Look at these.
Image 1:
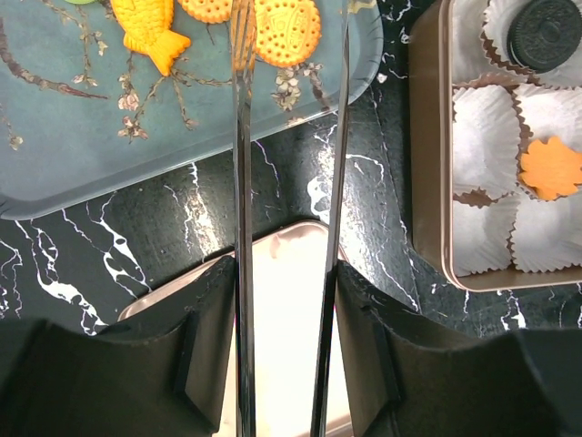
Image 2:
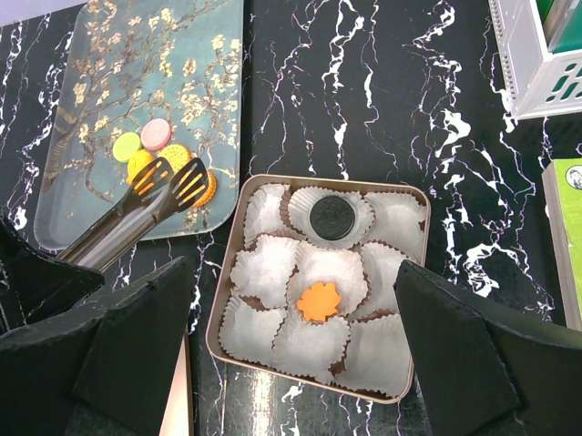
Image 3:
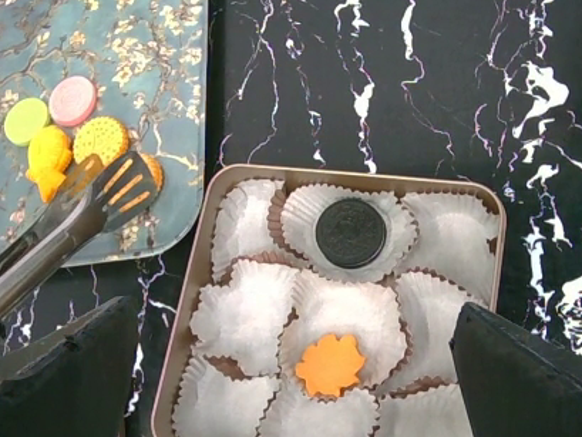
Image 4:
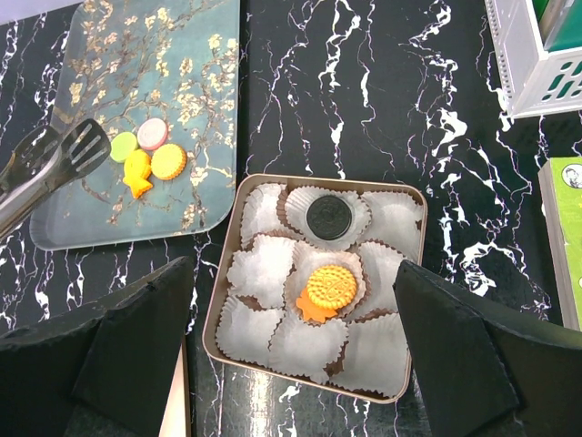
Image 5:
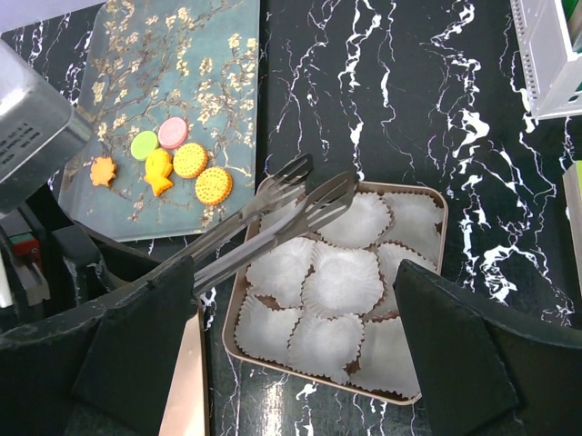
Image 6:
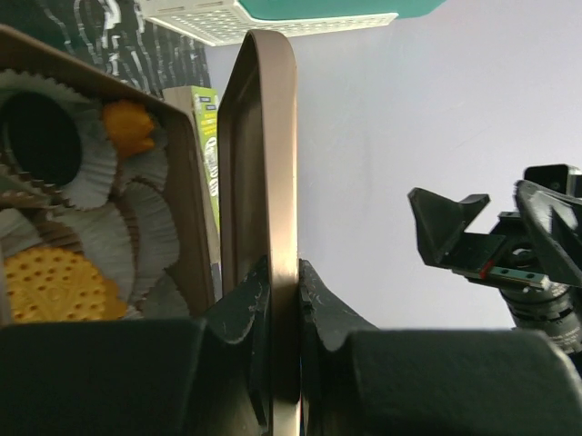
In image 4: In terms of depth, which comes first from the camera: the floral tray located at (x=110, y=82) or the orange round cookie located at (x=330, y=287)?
the orange round cookie

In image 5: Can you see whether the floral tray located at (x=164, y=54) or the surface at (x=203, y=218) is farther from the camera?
the floral tray located at (x=164, y=54)

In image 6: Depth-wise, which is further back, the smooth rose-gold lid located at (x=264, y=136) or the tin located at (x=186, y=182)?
the tin

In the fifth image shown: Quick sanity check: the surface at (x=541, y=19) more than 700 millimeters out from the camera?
no

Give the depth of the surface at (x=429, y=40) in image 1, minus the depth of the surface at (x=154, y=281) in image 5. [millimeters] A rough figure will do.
94 millimeters

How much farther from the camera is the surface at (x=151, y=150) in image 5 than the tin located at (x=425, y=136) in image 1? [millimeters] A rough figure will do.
255 millimeters

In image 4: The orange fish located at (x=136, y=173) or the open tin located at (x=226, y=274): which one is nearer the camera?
the open tin

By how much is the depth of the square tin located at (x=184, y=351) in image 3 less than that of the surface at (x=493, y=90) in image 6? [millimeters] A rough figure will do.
217 millimeters

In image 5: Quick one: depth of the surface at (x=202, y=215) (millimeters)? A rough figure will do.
441 millimeters

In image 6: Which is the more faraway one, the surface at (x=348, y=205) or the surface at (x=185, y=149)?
the surface at (x=348, y=205)

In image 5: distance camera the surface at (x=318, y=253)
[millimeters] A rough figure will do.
361 millimeters

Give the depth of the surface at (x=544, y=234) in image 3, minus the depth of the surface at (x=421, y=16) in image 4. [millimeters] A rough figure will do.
-81 millimeters

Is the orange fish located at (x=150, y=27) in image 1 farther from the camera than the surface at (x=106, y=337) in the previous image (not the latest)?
yes

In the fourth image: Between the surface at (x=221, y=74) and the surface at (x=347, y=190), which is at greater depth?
the surface at (x=221, y=74)

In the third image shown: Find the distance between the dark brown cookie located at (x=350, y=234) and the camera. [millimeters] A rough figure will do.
368 millimeters

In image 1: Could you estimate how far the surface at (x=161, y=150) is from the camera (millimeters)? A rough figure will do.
250 millimeters

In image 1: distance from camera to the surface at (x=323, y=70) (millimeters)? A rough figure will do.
242 millimeters

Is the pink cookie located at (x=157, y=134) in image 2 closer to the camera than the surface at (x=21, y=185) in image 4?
no

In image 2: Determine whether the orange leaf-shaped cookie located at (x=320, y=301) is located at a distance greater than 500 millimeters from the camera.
no

